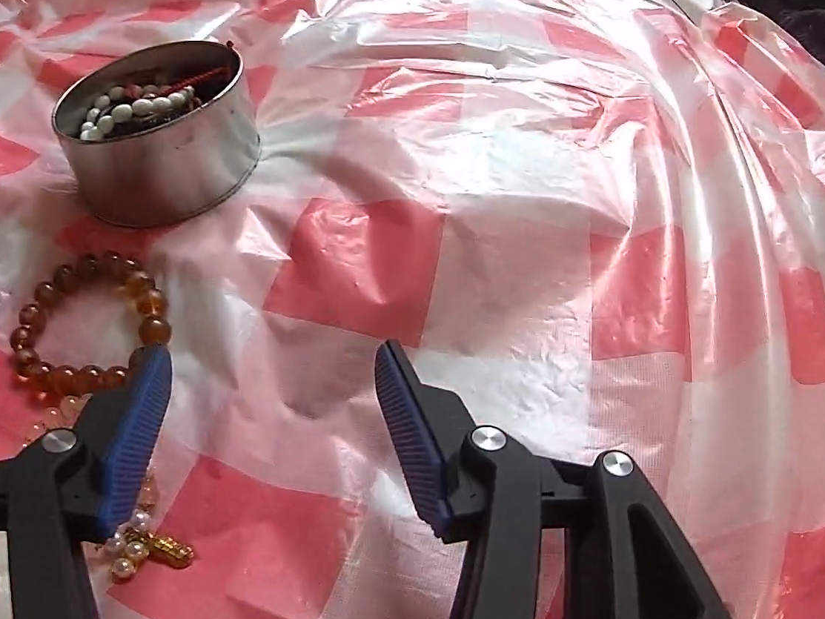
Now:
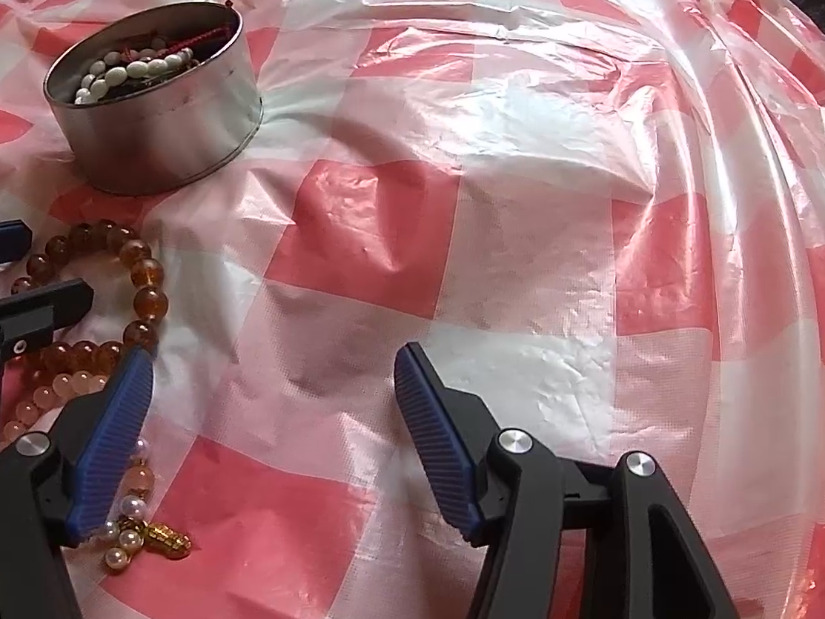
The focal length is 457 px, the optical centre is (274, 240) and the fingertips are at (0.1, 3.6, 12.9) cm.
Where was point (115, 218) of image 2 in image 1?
[120, 249]
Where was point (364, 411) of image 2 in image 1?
[354, 431]
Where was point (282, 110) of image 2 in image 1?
[279, 148]
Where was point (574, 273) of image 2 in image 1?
[553, 303]
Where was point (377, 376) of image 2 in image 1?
[367, 400]
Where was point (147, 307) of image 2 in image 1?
[151, 334]
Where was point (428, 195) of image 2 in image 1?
[416, 232]
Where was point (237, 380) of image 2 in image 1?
[236, 404]
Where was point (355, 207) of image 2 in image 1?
[347, 244]
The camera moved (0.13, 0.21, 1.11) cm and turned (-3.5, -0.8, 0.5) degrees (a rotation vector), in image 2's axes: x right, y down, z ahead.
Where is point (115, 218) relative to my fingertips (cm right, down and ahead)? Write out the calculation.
Same point in image 1: (120, 249)
Lens distortion: small
Without the rotation = (120, 249) rotated by (3.5, 0.8, -0.5) degrees = (127, 222)
Shift in x = 127 − 115 = 12 px
Pixels from centre = 127 − 274 = -147 px
Depth = (focal length × move right − pixels from centre × move ahead) / shift = (457 × 0.13 − (-147) × 1.11) / 12 = (59.41 − (-163.17)) / 12 = 222.58 / 12 = 18.5 cm
Right of the camera ≈ -6.7 cm
Down from the camera ≈ -0.9 cm
Offset = (right, down, depth) − fingertips = (-6.7, -0.9, 18.5) − (0.1, 3.6, 12.9) = (-6.8, -4.5, 5.6) cm
Between the fingers? no
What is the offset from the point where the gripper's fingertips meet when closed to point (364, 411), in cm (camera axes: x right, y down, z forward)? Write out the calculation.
Same point in image 1: (354, 431)
Lens distortion: too large to triangulate
Estimated depth ≈ 11.4 cm
Right of the camera ≈ 2.4 cm
Down from the camera ≈ 4.5 cm
Offset = (right, down, depth) − fingertips = (2.4, 4.5, 11.4) − (0.1, 3.6, 12.9) = (2.3, 0.9, -1.5) cm
Between the fingers? maybe
